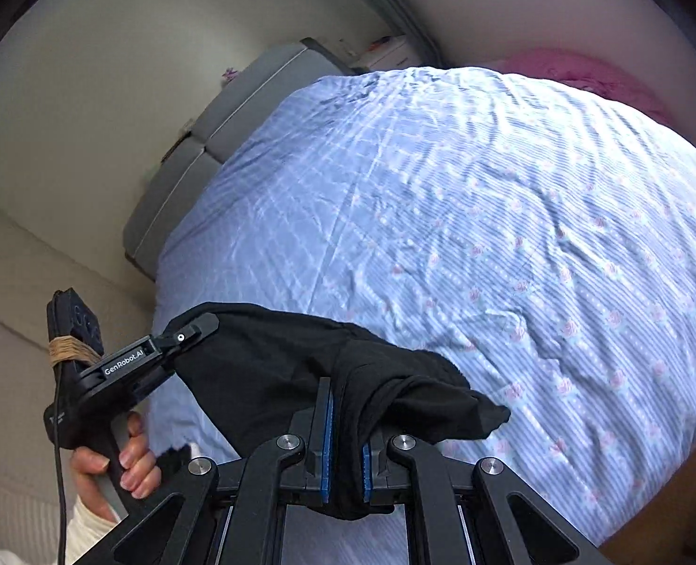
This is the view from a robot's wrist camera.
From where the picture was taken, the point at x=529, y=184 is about 15.0 in away.
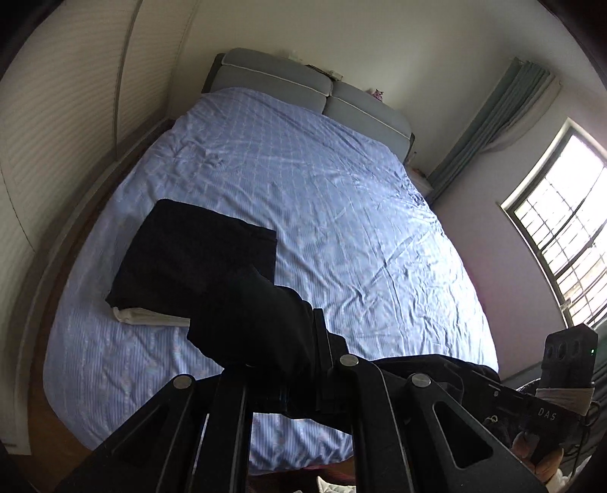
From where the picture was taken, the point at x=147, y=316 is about 14.3 in away.
